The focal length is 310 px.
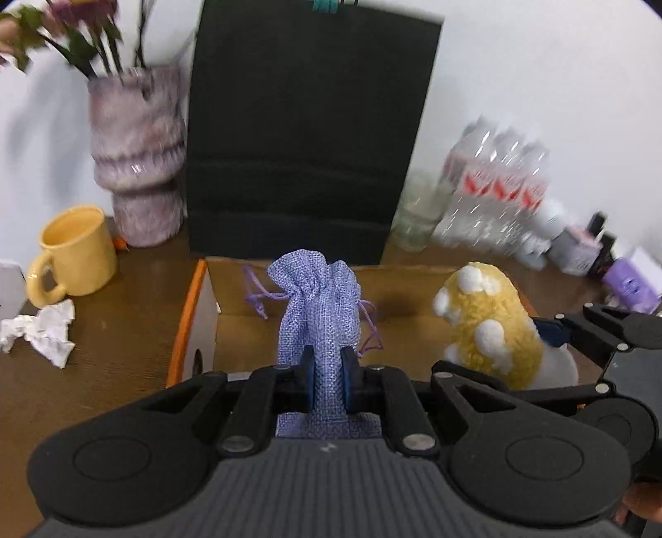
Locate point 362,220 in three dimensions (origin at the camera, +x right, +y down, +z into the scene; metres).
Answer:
(0.040, -0.069, 0.373)

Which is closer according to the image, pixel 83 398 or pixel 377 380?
pixel 377 380

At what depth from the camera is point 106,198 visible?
417mm

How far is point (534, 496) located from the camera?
36mm

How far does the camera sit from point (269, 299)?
30.0 centimetres

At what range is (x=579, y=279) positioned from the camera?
1.663ft

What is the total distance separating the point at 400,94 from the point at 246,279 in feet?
0.804

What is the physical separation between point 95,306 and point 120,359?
0.295 ft

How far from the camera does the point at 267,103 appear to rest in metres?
0.278

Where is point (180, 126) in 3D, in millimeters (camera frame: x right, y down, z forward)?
(-183, -184, 315)

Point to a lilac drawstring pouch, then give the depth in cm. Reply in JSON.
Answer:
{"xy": [317, 306], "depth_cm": 16.1}

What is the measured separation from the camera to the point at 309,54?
25.1 cm

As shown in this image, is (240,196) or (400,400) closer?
(400,400)

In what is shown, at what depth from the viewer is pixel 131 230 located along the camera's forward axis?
35.3 centimetres

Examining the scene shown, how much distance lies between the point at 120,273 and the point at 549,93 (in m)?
0.709

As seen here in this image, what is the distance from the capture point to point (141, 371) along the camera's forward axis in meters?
0.239

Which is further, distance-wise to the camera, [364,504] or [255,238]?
[255,238]

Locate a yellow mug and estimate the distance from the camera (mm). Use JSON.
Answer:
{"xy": [77, 253], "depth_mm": 257}

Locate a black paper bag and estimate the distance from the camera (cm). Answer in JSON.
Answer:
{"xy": [306, 137], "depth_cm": 30.6}

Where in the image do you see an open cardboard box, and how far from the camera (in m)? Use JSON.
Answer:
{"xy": [232, 327], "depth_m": 0.298}

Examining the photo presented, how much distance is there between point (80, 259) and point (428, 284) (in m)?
0.389

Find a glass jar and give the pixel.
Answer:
(418, 211)
